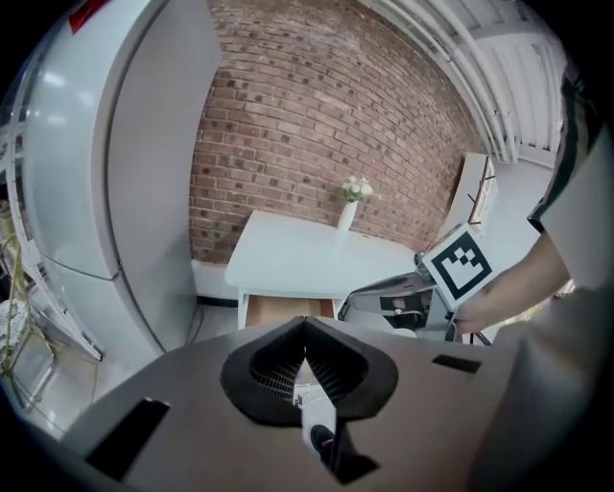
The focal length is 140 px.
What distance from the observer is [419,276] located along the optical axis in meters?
0.149

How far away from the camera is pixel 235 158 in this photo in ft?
2.065

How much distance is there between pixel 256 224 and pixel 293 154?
43.6 centimetres

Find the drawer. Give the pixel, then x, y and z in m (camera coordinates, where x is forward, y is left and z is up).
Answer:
(288, 309), at (0.501, 0.067, -0.232)

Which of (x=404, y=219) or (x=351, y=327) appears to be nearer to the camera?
(x=351, y=327)

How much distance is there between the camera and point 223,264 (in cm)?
87.1

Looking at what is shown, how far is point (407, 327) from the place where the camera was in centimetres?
16.3

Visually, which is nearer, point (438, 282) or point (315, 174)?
point (438, 282)

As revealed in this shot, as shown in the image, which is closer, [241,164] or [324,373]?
[324,373]

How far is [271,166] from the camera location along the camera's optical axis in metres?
0.698

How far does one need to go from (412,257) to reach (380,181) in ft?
1.903

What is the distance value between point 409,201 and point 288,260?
117.1cm

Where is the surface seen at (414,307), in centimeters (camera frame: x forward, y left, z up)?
(14.2, -12.9, -7.4)

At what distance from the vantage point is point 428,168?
93.4 centimetres

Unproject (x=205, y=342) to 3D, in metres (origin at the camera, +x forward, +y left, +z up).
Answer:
(0.060, 0.055, -0.052)

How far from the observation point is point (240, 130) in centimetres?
57.2

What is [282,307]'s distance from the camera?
50.2 cm

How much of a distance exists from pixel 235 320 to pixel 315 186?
1.038m
